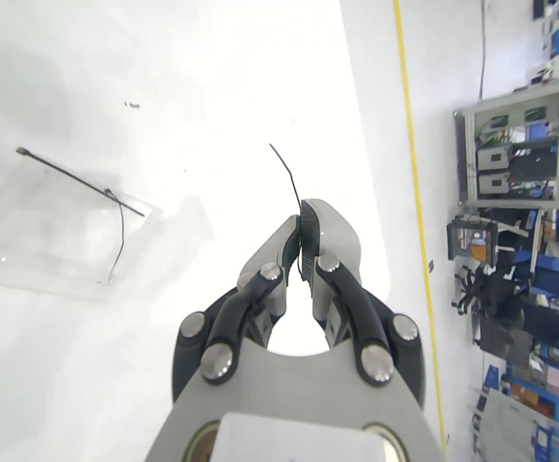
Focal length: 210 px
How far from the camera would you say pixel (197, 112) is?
0.8 feet.

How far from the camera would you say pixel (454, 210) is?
8.0 feet.

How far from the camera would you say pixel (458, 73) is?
6.9 feet.

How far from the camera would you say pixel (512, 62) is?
9.5 feet.

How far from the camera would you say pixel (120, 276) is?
0.8 feet.

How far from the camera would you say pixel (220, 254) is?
1.0 feet.

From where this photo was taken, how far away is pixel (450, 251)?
8.0 feet.

